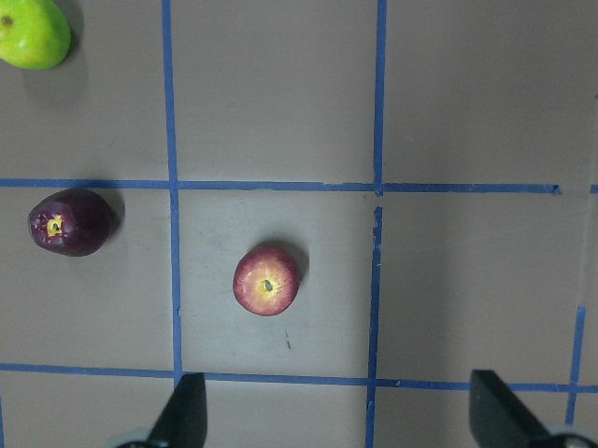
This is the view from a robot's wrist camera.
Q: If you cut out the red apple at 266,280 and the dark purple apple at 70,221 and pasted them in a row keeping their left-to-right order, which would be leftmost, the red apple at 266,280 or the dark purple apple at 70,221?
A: The dark purple apple
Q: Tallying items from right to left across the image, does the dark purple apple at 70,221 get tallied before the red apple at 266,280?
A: No
